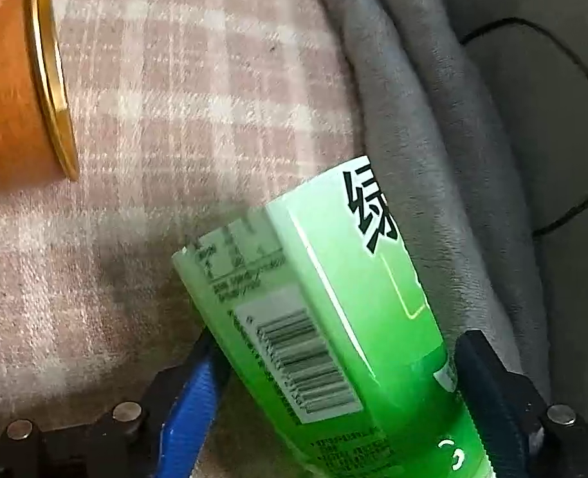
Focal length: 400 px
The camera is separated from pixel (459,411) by 9.3 cm.
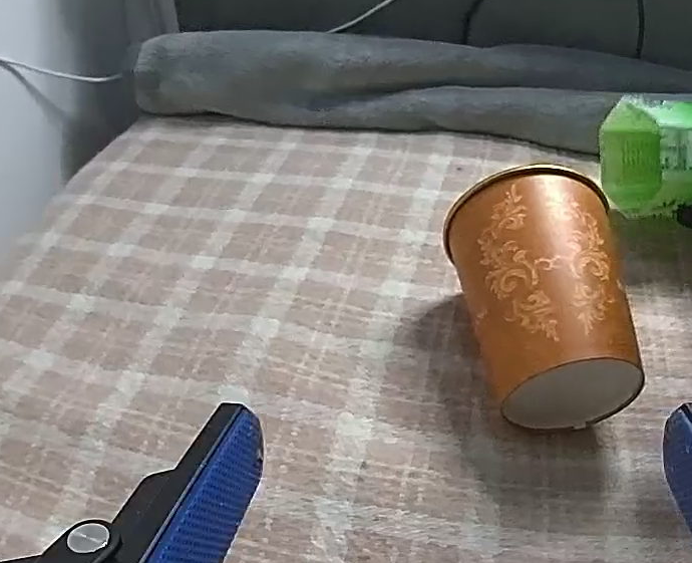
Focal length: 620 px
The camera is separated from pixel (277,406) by 23.3 cm.
